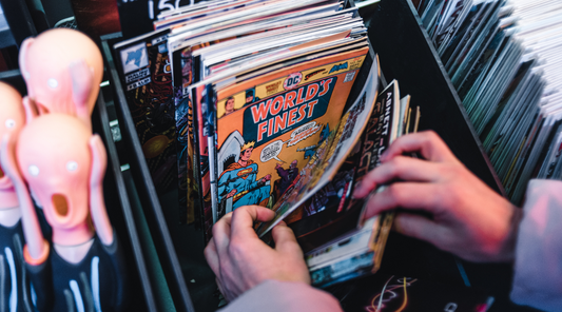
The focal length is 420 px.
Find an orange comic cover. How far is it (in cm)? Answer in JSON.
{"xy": [277, 128], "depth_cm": 50.4}
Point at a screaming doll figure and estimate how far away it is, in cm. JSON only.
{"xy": [61, 73], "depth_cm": 38.7}
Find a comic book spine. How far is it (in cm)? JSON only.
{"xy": [180, 139], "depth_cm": 54.2}
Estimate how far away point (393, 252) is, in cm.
55.3
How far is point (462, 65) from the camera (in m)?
0.556
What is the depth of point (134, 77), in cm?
50.3
